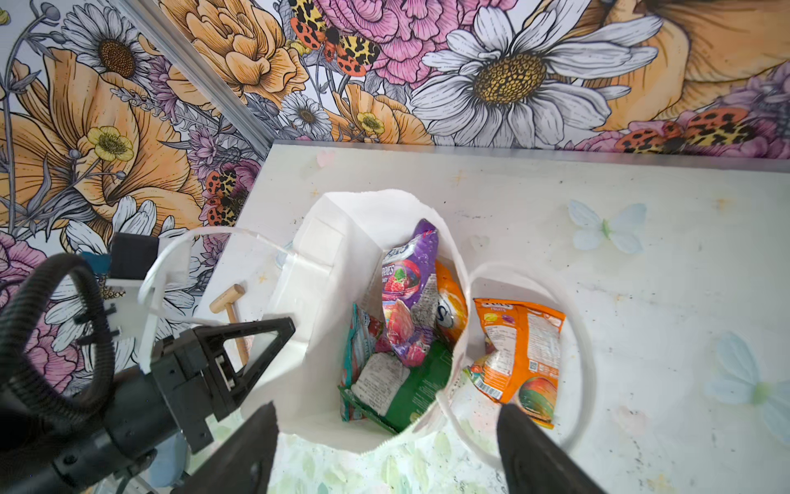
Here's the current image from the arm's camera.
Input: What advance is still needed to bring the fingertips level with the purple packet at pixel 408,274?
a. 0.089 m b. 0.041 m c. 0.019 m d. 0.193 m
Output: d.
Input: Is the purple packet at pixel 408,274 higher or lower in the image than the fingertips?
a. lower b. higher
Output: b.
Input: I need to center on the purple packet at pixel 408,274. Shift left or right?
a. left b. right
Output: b.
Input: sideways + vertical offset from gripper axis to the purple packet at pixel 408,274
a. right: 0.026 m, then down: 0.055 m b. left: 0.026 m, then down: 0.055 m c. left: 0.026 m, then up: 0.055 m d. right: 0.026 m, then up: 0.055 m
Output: a.
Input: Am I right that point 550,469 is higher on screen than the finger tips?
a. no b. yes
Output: a.
